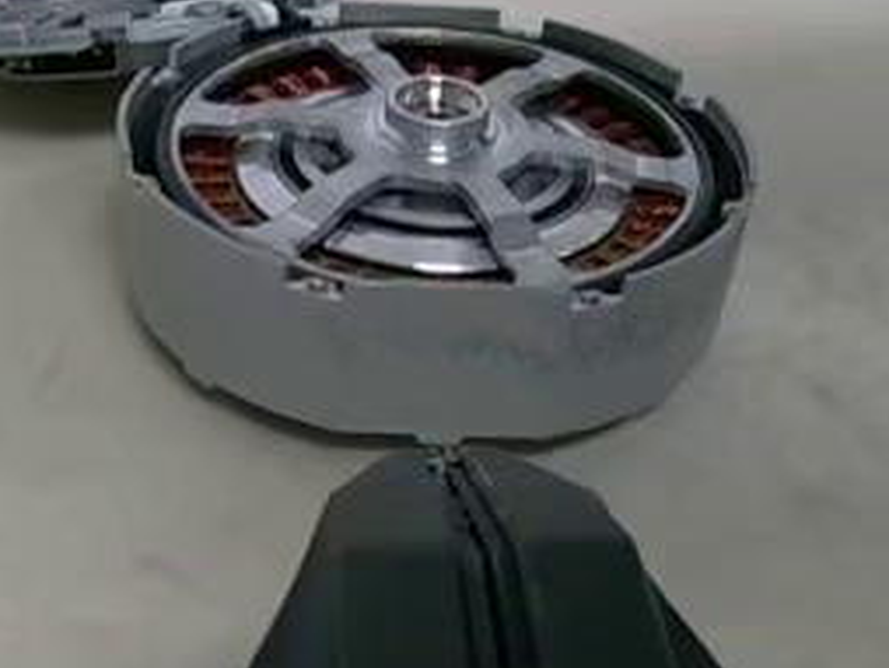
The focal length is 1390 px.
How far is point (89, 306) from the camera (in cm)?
21.1
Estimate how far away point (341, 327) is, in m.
0.174
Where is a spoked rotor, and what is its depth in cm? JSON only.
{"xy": [428, 155], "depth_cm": 19.6}
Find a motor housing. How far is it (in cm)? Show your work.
Pixel: (421, 340)
Opposite edges: (119, 204), (741, 244)
Size in the image = √((741 - 119)² + (244 - 204)²) = 623 px
Real size ≈ 8.4 cm
Distance from the camera = focal length × real size / size in the image = 1390 × 8.4 / 623 = 18.7 cm
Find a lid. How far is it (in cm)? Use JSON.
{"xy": [127, 15], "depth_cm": 23.4}
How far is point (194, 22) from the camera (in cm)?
22.2
